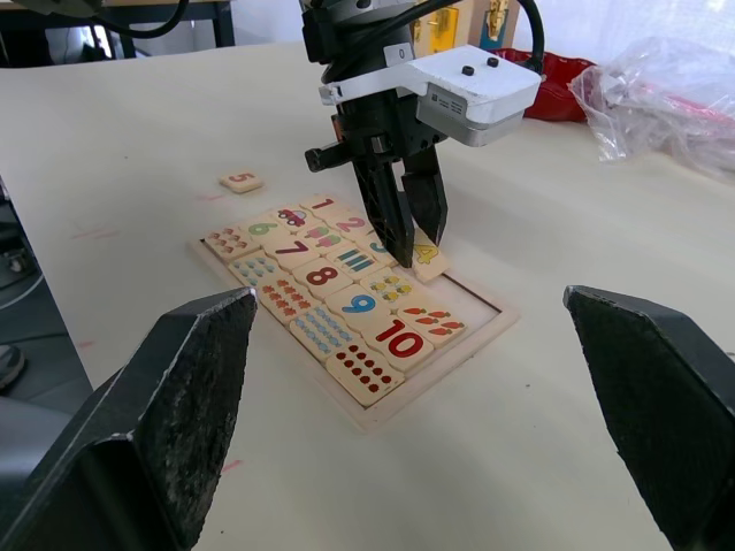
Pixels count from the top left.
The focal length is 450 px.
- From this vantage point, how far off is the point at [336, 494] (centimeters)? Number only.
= 18.9
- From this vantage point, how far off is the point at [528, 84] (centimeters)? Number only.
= 19.8
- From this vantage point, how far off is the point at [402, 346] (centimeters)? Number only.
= 25.2
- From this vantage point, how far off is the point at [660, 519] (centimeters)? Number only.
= 7.1
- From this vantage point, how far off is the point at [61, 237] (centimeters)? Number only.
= 32.6
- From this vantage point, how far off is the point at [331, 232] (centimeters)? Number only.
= 33.7
